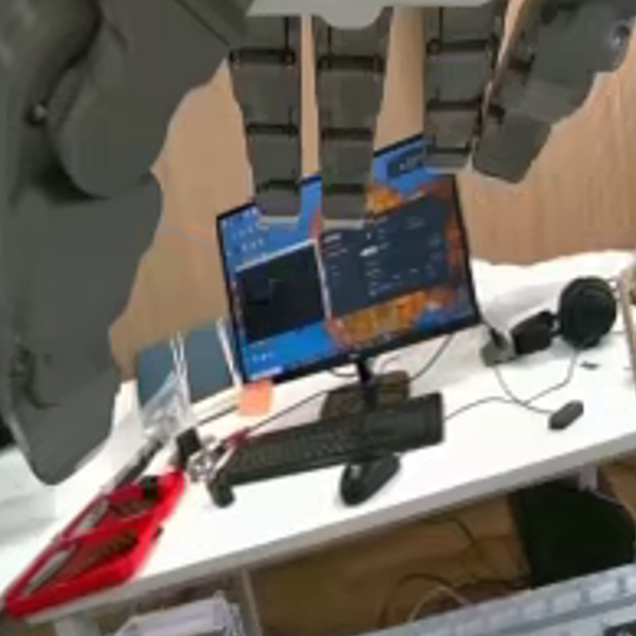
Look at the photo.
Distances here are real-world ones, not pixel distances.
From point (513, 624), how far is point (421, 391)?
About 64.3 centimetres
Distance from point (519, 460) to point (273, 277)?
About 60.7 centimetres
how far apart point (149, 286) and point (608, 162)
About 265.7 centimetres
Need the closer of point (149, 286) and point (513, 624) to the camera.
Point (513, 624)
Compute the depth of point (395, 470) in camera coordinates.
About 68.3 centimetres
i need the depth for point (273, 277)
About 103.3 centimetres
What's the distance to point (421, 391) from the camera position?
About 94.8 centimetres
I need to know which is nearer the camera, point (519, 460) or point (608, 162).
Point (519, 460)
